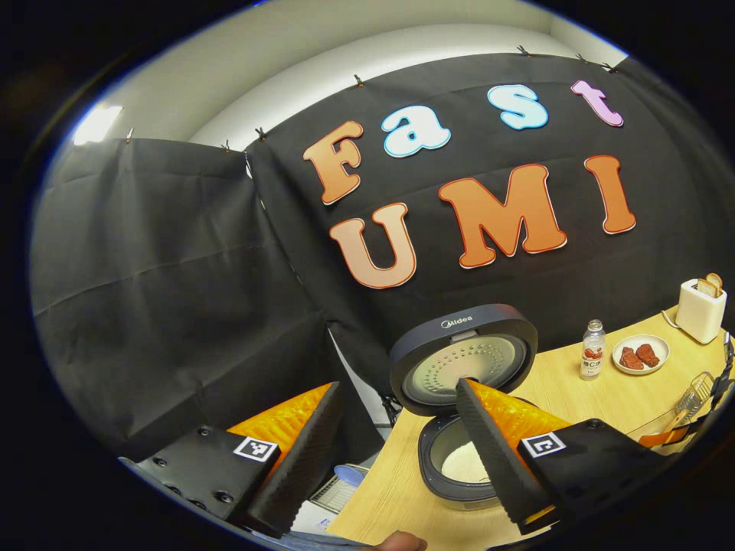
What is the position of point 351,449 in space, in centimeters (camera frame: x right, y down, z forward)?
(-12.8, 110.7, 104.4)

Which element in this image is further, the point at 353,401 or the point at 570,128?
the point at 353,401

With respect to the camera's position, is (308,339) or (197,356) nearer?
(197,356)

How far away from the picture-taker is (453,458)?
0.351m

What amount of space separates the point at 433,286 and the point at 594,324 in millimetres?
537

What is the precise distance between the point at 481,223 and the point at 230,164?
3.872 feet

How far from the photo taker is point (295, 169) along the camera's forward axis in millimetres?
987

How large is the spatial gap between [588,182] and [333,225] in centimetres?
95.8

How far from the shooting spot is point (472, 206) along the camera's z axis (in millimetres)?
669

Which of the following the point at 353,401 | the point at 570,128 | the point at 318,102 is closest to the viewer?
the point at 570,128

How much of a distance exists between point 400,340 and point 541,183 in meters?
0.669

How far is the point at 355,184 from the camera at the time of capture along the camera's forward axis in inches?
33.88

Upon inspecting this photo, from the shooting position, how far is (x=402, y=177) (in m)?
0.770

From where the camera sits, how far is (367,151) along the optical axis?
0.814m

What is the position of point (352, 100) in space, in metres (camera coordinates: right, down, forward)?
(-0.092, -0.849, 0.792)

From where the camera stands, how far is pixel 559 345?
60.5 cm

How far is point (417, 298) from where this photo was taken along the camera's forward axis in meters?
0.854

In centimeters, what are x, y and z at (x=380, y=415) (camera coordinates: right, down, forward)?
(5.3, 96.0, 125.8)

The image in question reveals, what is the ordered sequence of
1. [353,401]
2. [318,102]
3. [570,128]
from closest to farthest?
[570,128] → [318,102] → [353,401]

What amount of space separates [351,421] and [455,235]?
45.82 inches

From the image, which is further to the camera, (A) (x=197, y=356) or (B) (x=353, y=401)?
(B) (x=353, y=401)

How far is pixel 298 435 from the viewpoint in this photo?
8.2 cm

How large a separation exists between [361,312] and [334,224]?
45.4cm
